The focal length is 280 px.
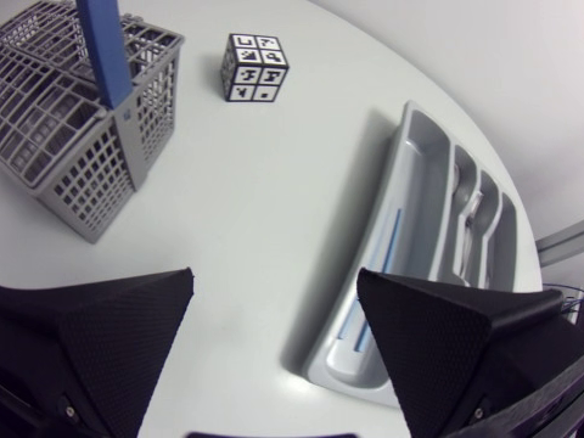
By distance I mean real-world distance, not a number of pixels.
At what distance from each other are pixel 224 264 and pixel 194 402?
127 millimetres

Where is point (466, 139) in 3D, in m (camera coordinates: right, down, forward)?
(0.365, -0.159, 0.475)

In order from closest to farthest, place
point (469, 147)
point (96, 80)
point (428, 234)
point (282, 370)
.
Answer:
point (96, 80) → point (282, 370) → point (428, 234) → point (469, 147)

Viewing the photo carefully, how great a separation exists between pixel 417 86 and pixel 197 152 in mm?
453

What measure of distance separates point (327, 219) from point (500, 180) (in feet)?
1.576

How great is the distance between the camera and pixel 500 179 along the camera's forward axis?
488 mm

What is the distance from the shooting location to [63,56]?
0.392ft

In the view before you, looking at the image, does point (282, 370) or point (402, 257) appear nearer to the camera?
point (282, 370)

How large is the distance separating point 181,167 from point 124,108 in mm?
122

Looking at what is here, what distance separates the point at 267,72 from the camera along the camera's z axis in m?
0.265

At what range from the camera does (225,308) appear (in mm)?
223

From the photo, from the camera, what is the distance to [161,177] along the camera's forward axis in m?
0.240

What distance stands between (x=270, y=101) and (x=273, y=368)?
0.290 metres

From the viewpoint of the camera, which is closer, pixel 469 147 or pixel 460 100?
pixel 469 147

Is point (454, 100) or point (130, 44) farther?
point (454, 100)

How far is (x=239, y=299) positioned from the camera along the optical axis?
0.230m

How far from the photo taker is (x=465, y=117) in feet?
1.686

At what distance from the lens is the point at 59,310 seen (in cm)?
3.5

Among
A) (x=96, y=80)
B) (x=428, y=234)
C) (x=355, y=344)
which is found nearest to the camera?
(x=96, y=80)

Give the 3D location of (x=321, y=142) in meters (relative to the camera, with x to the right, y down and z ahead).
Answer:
(0.036, -0.090, 0.321)

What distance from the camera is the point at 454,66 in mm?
472

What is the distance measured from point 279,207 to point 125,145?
6.17 inches

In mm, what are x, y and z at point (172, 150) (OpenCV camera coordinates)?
(-119, -68, 252)
